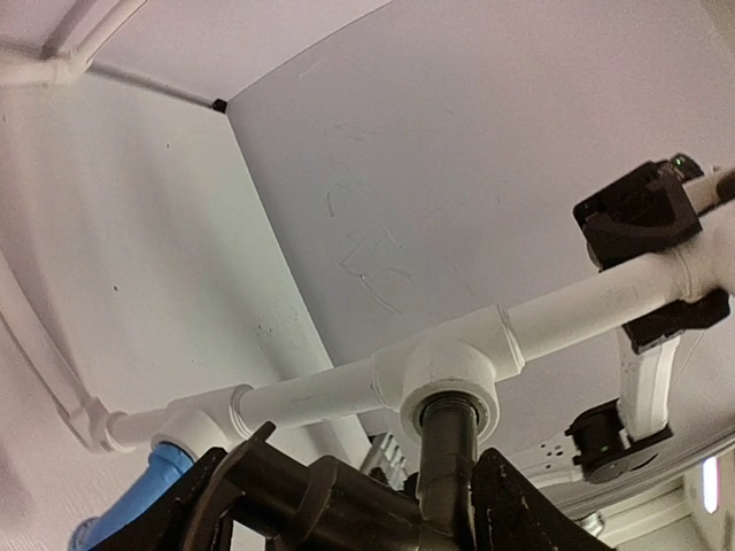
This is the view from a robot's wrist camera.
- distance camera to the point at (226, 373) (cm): 44.8
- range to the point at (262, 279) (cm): 60.5
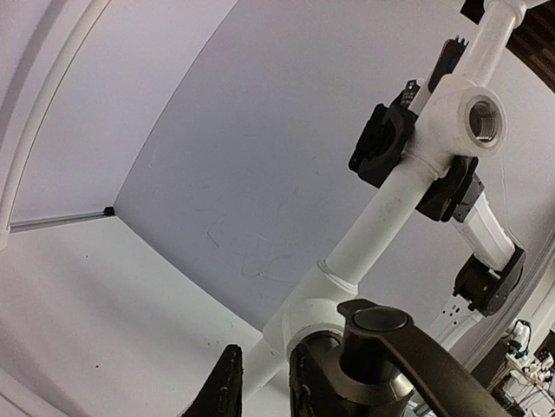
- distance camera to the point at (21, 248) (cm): 39.4
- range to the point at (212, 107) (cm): 68.2
